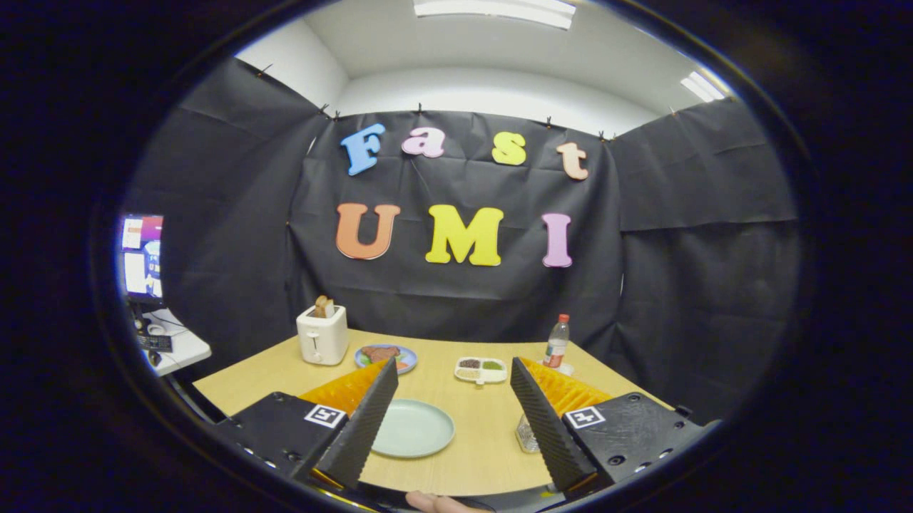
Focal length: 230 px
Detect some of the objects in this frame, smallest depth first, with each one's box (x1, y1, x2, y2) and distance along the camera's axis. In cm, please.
1. white toaster: [297, 306, 349, 366], 50.8 cm
2. plastic bottle: [543, 314, 569, 368], 60.9 cm
3. white divided sauce dish: [454, 357, 508, 385], 62.9 cm
4. steak: [361, 346, 400, 363], 64.9 cm
5. blue plate: [355, 344, 417, 375], 69.1 cm
6. colorful foam letter: [341, 123, 385, 176], 100.3 cm
7. colorful foam letter: [336, 203, 401, 259], 100.9 cm
8. colorful foam letter: [556, 142, 588, 180], 103.5 cm
9. colorful foam letter: [402, 127, 445, 158], 104.3 cm
10. colorful foam letter: [491, 131, 526, 165], 105.5 cm
11. colorful foam letter: [541, 213, 572, 267], 106.7 cm
12. colorful foam letter: [426, 204, 504, 266], 108.3 cm

